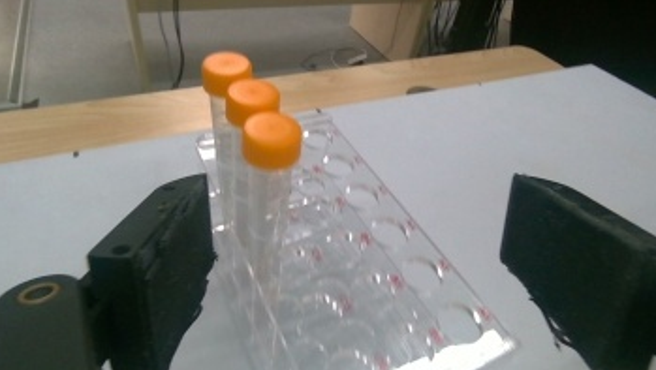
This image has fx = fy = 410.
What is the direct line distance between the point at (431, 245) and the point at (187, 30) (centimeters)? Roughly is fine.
roughly 212 cm
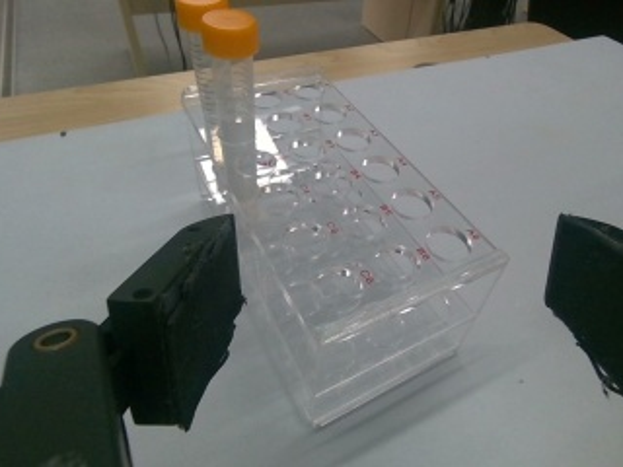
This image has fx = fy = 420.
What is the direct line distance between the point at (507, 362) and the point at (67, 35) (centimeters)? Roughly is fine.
roughly 235 cm
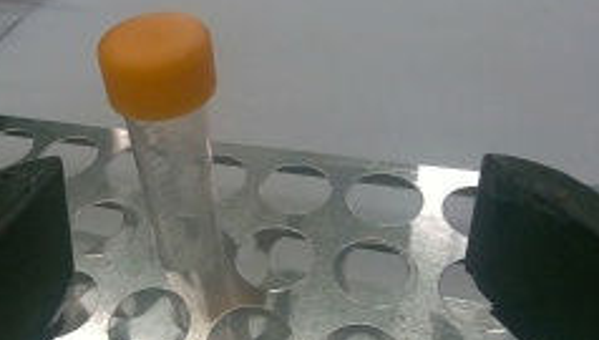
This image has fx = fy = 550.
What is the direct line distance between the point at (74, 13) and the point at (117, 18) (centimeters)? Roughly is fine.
roughly 4 cm
